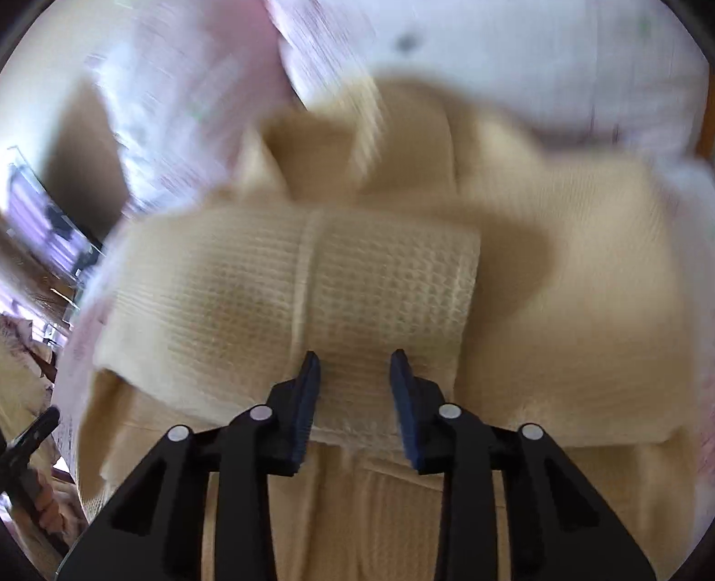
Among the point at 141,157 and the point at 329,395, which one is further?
the point at 141,157

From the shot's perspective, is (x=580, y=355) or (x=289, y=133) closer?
(x=580, y=355)

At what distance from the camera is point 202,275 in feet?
0.41

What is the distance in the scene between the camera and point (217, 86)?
0.25m

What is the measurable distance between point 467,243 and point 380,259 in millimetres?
41

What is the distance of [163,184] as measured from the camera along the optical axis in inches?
14.40

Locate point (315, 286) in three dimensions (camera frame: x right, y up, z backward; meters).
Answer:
(-0.018, 0.002, -0.122)

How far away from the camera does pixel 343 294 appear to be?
0.396ft

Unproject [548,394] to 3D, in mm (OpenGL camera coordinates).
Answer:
(92, -50, -105)

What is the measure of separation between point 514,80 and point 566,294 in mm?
191

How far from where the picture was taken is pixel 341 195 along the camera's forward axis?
18.9cm

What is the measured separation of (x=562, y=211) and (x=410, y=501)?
0.600 ft

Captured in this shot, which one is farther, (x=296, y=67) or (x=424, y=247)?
(x=296, y=67)

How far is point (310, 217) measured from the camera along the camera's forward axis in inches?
5.04

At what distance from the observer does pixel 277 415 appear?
0.08m

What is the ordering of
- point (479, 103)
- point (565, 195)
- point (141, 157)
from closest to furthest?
point (565, 195) → point (479, 103) → point (141, 157)

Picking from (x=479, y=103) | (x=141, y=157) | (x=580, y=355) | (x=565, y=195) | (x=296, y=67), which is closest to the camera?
(x=580, y=355)

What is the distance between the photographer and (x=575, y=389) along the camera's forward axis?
0.10 metres

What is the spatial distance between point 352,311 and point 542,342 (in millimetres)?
98

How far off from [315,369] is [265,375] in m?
0.03

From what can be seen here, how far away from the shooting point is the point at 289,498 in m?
0.11

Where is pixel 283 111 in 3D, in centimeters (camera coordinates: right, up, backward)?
(-8.2, 19.9, -25.8)

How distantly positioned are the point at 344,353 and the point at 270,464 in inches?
2.46
